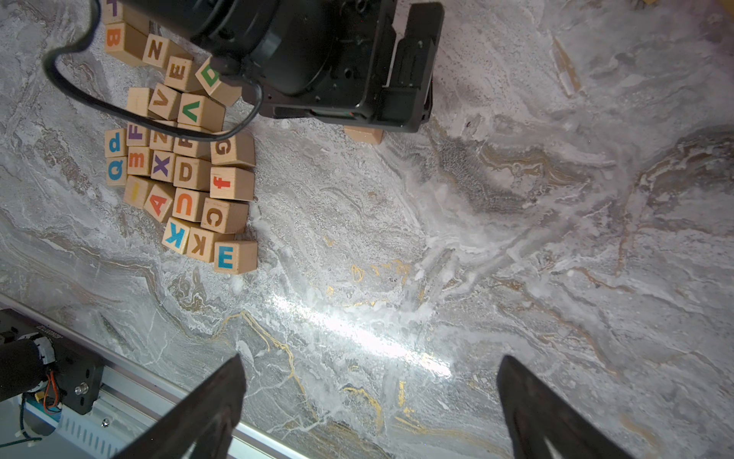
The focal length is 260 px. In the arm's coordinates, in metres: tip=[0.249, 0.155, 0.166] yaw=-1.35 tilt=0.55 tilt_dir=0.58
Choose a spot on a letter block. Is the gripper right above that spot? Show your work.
Letter block: pixel (225, 215)
Where the gripper would land: (402, 290)
Offset right in the image ≈ -0.174 m
Offset up in the image ≈ 0.067 m
Image right, in the arm's axes = (cos(yaw), sin(yaw)) = (cos(-1.35), sin(-1.35)) = (0.219, -0.976)
Image up, in the arm's axes = (-sin(yaw), cos(yaw)) = (0.976, 0.219)
Move = offset right * image right + offset up * image up = -0.174 * (0.219, -0.976) + 0.067 * (0.976, 0.219) = (0.027, 0.184) m
Target = tip + move = (0.249, 0.155) + (0.027, 0.184) = (0.276, 0.339) m
Length of the move = sqrt(0.027^2 + 0.184^2) = 0.186 m
Lined up (within 0.02 m)? 0.186 >= 0.02, so no
